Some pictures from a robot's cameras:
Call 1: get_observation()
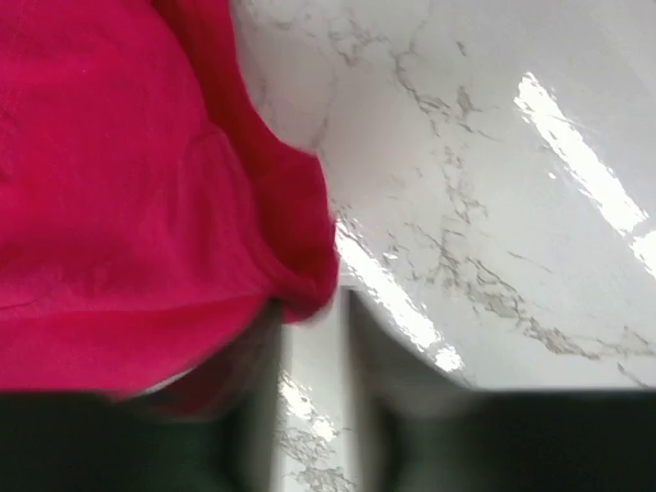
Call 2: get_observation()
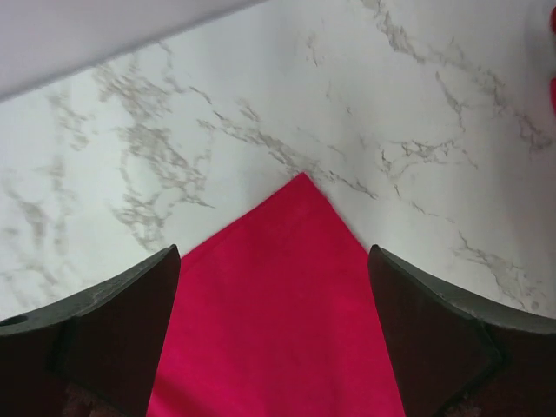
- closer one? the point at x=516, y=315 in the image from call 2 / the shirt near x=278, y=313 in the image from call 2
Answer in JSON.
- {"estimate": "point at x=516, y=315 in the image from call 2"}
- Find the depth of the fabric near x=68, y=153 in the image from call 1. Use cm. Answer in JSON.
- {"estimate_cm": 26.3}
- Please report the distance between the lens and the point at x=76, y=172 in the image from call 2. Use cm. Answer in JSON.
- {"estimate_cm": 22.8}
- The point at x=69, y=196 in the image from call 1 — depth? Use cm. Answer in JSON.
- {"estimate_cm": 27.1}
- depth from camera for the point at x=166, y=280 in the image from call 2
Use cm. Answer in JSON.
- {"estimate_cm": 13.3}
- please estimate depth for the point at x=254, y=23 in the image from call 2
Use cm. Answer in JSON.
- {"estimate_cm": 20.6}
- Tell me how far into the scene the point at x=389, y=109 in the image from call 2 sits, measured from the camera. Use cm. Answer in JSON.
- {"estimate_cm": 19.9}
